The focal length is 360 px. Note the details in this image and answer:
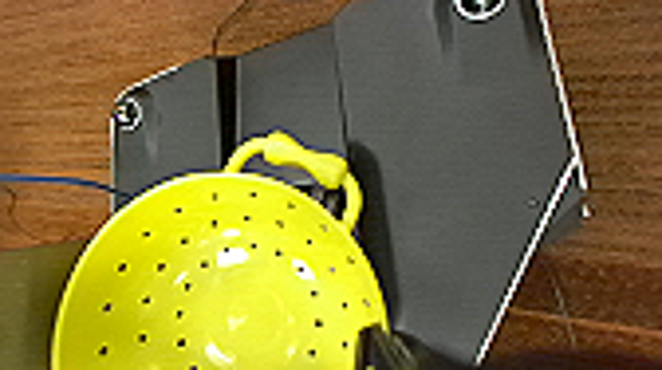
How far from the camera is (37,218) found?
100.8cm

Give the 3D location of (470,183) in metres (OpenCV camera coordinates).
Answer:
(0.146, -0.002, 0.370)

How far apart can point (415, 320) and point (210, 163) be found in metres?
0.342

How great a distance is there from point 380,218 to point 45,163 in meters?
1.003

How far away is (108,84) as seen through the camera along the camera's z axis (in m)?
0.893

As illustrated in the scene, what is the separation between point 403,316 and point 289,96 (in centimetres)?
33.5

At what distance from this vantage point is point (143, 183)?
558 mm

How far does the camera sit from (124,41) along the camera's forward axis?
883mm

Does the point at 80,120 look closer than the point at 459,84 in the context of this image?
No

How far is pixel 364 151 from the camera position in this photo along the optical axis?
1.367ft

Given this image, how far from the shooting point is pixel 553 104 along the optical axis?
0.350 metres

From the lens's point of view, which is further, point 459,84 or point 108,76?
point 108,76

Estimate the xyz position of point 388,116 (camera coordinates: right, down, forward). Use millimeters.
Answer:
(67, -80, 414)

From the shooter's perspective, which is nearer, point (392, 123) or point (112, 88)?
point (392, 123)

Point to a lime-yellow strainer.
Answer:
(218, 285)

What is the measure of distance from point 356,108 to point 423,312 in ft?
0.795

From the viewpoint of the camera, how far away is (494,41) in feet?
1.247

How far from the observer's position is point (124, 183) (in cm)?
57.6
